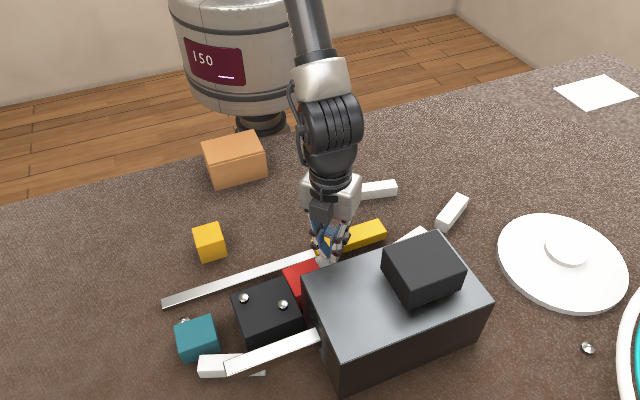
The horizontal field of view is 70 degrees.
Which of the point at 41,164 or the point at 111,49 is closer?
the point at 41,164

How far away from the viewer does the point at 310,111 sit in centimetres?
56.6

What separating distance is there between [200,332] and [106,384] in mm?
158

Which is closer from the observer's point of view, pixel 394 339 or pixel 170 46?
pixel 394 339

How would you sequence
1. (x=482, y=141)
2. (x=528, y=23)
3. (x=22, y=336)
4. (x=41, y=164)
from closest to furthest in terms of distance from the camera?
(x=22, y=336)
(x=482, y=141)
(x=41, y=164)
(x=528, y=23)

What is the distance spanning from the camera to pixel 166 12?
2529mm

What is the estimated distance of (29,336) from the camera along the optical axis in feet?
2.44

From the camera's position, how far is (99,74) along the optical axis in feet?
8.58

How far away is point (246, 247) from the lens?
86.6 centimetres

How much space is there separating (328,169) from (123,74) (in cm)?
245.2

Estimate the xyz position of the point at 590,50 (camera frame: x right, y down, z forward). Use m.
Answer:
(1.386, -0.766, 2.333)

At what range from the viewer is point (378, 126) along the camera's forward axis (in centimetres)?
112.4

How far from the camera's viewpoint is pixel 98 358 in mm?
716

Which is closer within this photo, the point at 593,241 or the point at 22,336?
the point at 22,336

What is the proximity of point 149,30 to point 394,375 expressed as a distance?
97.62 inches

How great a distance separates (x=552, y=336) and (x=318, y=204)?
17.15 inches

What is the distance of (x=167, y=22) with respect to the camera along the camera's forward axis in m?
2.57

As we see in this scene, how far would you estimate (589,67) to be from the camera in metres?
1.30

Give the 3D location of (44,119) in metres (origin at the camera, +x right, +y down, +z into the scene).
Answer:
(-1.476, -0.431, 2.440)

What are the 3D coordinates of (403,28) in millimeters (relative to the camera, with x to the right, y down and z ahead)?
(571, -1173, 3115)

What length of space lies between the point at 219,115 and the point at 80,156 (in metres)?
0.71

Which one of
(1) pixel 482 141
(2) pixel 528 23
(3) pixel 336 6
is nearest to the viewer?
(1) pixel 482 141

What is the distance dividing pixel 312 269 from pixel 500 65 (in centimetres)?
245.3
